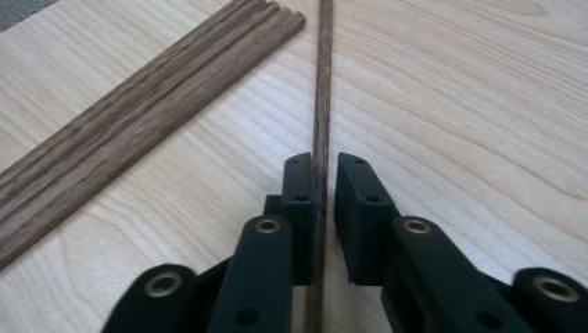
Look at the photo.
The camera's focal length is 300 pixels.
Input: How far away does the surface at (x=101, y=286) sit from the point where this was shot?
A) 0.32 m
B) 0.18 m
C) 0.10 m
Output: C)
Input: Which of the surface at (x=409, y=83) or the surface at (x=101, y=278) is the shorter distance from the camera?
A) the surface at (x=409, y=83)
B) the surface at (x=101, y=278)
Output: B)
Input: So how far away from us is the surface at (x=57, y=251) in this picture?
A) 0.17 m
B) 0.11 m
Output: B)
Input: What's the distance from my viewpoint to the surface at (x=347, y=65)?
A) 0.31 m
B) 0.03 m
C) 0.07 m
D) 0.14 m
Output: D)
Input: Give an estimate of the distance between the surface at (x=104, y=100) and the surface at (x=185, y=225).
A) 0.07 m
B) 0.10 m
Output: A)
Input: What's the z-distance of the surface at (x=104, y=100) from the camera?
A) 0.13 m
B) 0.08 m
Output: A)
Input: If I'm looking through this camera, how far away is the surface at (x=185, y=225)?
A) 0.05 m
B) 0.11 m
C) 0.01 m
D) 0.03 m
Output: B)
